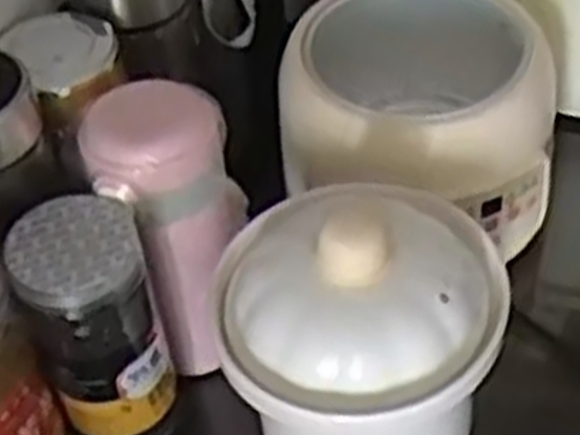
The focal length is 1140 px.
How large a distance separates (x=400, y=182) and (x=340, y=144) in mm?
39

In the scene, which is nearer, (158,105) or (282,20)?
(158,105)

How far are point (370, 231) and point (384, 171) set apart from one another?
0.103 m

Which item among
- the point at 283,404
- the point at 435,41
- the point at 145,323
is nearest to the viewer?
the point at 283,404

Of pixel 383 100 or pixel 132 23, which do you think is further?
pixel 383 100

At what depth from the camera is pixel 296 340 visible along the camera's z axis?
0.519m

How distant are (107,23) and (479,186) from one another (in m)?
0.217

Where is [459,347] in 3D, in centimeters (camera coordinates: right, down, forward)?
(7.8, 6.0, 52.0)

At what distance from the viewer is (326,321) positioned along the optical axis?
0.518 m

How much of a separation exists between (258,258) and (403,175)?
0.105 m

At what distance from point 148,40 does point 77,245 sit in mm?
165

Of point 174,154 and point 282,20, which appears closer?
point 174,154

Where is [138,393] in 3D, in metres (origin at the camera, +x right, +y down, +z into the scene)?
(-0.075, 0.088, 0.580)

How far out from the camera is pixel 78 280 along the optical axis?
0.521 m

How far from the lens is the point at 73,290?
52.1 centimetres

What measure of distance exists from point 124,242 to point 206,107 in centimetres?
8.6

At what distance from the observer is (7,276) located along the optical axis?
53.3 cm

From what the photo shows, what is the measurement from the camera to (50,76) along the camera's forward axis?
1.925 feet

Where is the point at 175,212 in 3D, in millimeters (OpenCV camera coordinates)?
(-55, -2, 566)

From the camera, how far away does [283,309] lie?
0.525 m

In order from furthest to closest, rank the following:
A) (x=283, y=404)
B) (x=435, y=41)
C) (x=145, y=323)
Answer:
(x=435, y=41), (x=145, y=323), (x=283, y=404)

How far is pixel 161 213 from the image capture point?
0.562m

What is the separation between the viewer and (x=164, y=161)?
542mm
